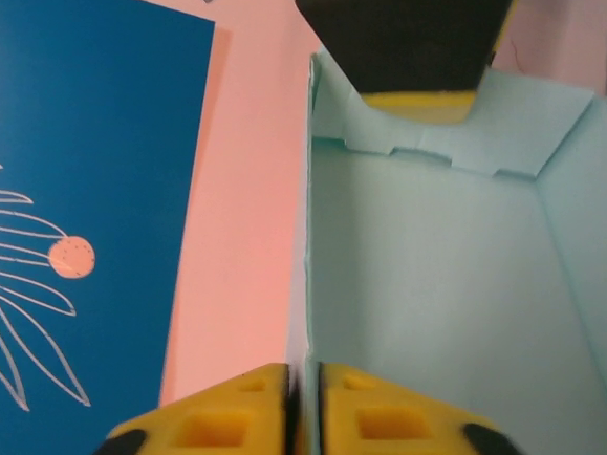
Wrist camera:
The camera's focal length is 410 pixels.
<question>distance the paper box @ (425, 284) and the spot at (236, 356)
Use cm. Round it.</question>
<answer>Roughly 28 centimeters</answer>
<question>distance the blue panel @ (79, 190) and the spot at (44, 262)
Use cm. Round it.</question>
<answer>Roughly 7 centimeters</answer>
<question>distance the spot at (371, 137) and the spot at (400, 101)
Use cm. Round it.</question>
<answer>Roughly 6 centimeters</answer>
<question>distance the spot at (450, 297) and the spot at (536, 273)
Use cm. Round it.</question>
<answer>Roughly 4 centimeters</answer>
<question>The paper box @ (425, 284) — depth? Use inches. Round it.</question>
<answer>Roughly 6 inches</answer>
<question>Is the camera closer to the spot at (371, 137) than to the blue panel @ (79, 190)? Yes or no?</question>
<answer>Yes</answer>
